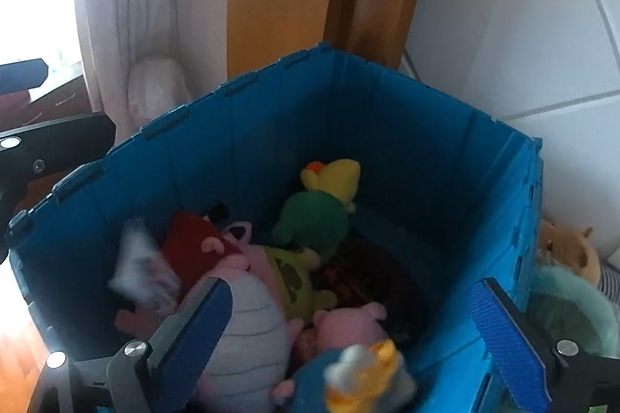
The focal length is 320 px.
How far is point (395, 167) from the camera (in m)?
0.582
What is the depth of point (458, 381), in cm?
19.8
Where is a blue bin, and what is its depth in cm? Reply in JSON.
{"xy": [450, 188], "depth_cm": 55.0}
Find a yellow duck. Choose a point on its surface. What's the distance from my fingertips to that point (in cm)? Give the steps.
Where the fingertips would meet: pixel (358, 277), depth ≈ 12.9 cm
Yellow duck: pixel (337, 178), depth ≈ 55.7 cm
Forward = object depth - fingertip depth = 55.7 - 12.9 = 42.8 cm
Right of the fingertips ≈ -3.2 cm
Down from the fingertips ≈ -5.5 cm
Total distance = √(forward² + right² + down²) = √(42.8² + (-3.2)² + (-5.5)²) = 43.3 cm
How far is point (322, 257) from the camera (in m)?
0.517
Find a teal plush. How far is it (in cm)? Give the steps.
Position in the image: (314, 218)
Opposite edges: (281, 211), (347, 233)
Apparent size = √((347 - 281)² + (233 - 211)²) = 70 px
Physical size ≈ 11.9 cm
Distance = focal length × physical size / apparent size = 320 × 11.9 / 70 = 54.4 cm
